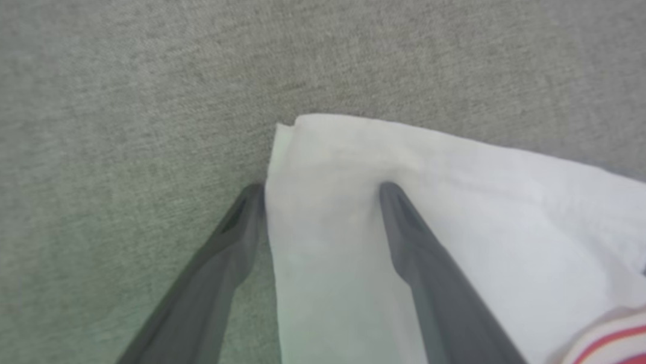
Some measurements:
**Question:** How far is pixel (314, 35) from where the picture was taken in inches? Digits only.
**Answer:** 3.5

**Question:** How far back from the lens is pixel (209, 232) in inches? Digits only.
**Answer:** 3.7

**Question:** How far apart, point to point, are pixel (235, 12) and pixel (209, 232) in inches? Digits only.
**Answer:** 2.7

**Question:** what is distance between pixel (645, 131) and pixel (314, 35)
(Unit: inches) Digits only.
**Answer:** 5.0

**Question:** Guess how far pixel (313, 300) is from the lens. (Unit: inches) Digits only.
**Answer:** 4.0

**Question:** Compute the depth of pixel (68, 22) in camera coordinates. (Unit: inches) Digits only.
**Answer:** 3.4

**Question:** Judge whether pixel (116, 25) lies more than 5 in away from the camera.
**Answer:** Nope.

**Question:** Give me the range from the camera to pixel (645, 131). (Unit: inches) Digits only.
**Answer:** 3.9

